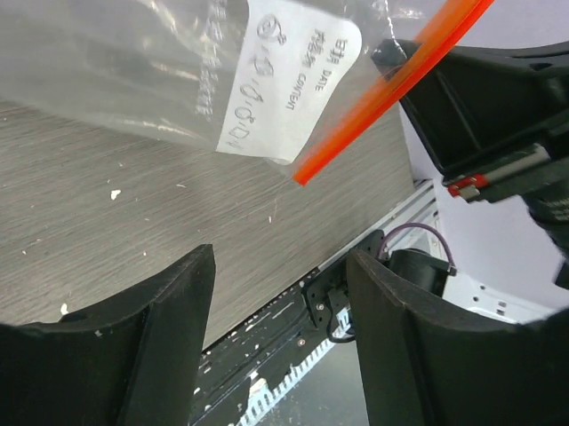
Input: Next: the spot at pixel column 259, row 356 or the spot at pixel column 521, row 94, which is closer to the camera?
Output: spot at pixel column 521, row 94
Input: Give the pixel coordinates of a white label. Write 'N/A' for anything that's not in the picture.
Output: column 284, row 89
